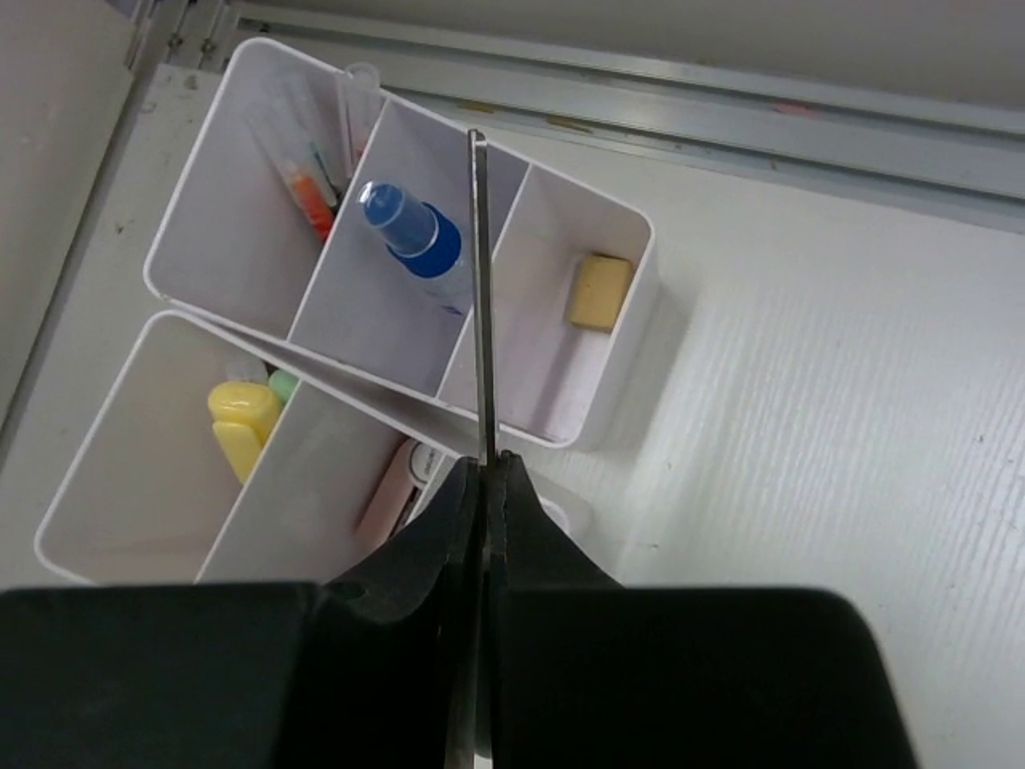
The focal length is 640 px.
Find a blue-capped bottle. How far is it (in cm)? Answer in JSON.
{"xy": [422, 236], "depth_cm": 20.6}
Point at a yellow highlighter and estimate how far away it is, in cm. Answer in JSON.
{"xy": [244, 407], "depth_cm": 20.9}
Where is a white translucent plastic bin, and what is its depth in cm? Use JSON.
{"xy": [236, 257], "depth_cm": 23.7}
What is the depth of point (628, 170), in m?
0.313
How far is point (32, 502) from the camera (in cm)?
38.2
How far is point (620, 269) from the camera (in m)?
0.288
